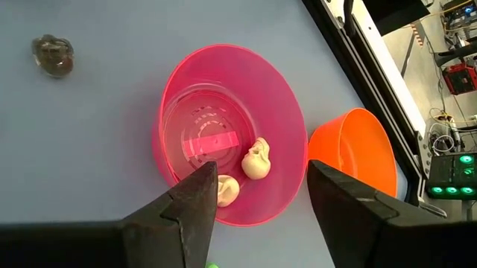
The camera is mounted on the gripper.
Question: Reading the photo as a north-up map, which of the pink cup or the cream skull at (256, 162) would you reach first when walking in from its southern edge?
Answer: the cream skull

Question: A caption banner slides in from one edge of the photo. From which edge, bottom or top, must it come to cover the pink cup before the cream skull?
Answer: top

